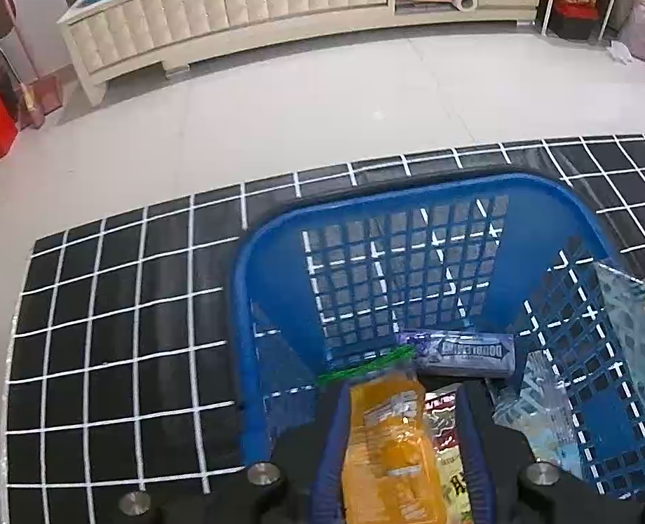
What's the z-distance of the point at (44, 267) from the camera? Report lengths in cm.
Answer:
37.8cm.
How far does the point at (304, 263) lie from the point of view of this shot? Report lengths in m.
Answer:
Somewhere near 0.218m.
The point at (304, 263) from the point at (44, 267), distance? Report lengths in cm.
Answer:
Roughly 32.4cm in a straight line.
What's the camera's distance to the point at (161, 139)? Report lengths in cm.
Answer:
Depth: 117.9cm.
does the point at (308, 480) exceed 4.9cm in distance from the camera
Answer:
yes
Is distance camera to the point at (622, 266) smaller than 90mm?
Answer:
no
